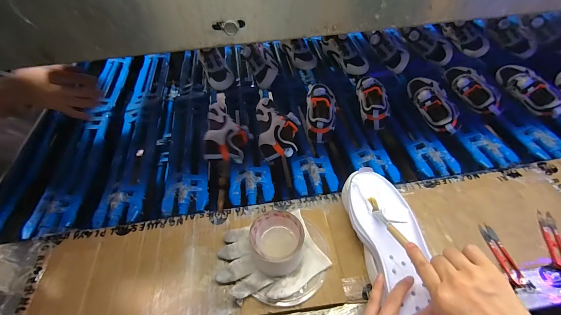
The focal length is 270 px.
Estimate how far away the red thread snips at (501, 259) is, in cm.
43.6
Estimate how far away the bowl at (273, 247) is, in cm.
41.0
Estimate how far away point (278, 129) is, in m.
0.614
